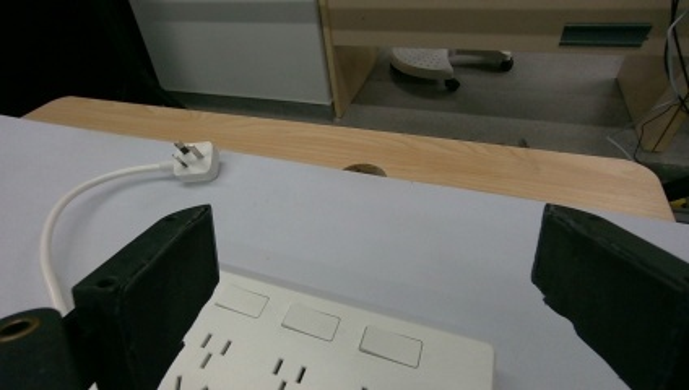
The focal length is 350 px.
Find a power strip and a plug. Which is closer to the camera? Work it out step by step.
Power strip: pixel (277, 338), depth ≈ 18.3 cm
Plug: pixel (197, 164), depth ≈ 31.7 cm
Compare the depths: 18.3 < 31.7
Answer: power strip
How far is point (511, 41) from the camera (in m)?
1.138
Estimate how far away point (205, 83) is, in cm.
157.4
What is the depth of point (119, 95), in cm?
135.8
